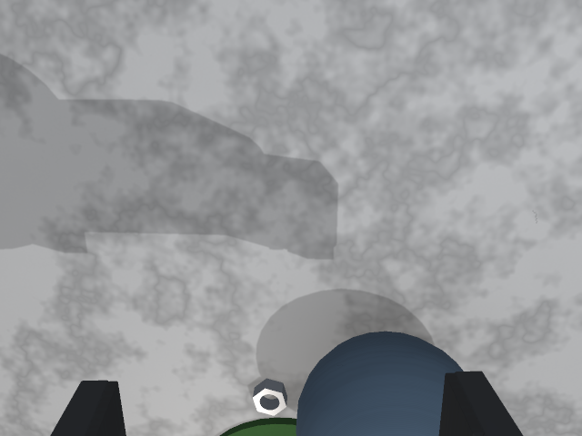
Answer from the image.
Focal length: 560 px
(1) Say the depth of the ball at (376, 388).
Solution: Approx. 179 millimetres.
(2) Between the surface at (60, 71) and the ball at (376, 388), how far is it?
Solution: Approx. 151 millimetres.
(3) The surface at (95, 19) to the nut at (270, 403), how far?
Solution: Approx. 167 millimetres.
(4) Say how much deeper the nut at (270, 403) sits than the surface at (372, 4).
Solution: Approx. 62 millimetres.
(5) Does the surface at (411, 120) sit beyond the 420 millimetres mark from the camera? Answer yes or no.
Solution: No.
